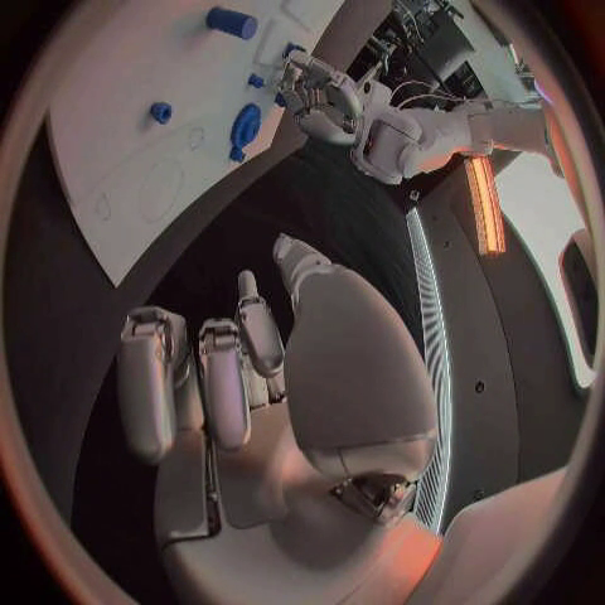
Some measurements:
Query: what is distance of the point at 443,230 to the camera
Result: 5.6 feet
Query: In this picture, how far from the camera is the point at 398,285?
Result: 4.8 feet
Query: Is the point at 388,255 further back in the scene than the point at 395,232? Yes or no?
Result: no
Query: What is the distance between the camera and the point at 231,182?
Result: 1.0 feet
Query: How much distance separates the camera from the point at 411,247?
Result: 6.9 feet
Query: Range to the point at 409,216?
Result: 8.2 feet
